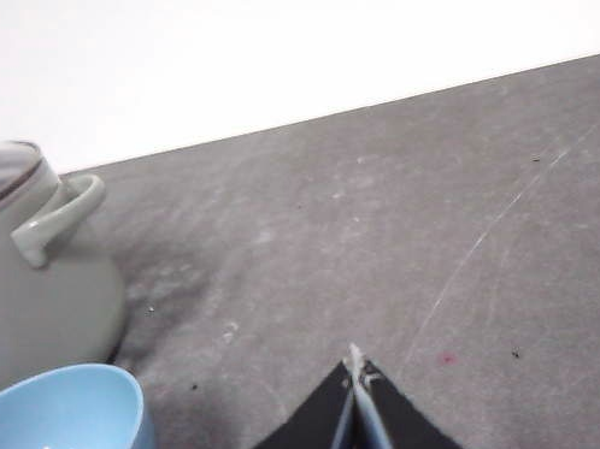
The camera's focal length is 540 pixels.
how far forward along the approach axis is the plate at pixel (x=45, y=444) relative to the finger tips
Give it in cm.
12.1 centimeters
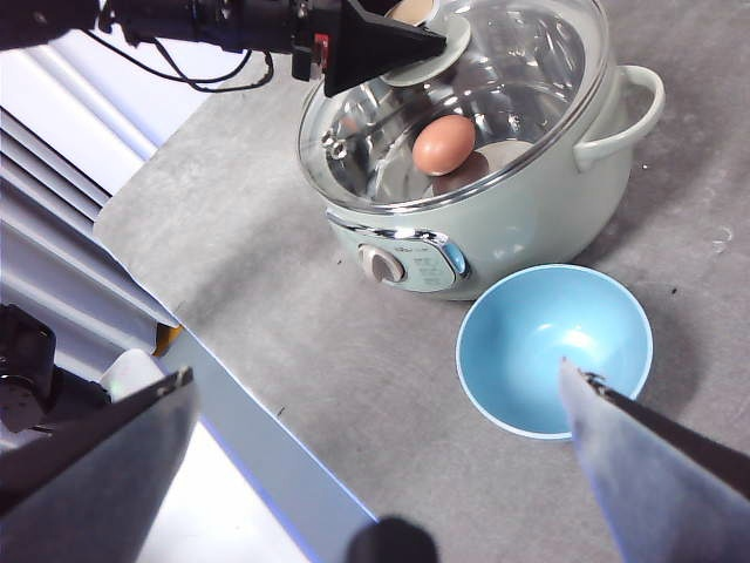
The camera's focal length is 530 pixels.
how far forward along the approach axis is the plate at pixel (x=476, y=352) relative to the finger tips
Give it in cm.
21.8 centimeters
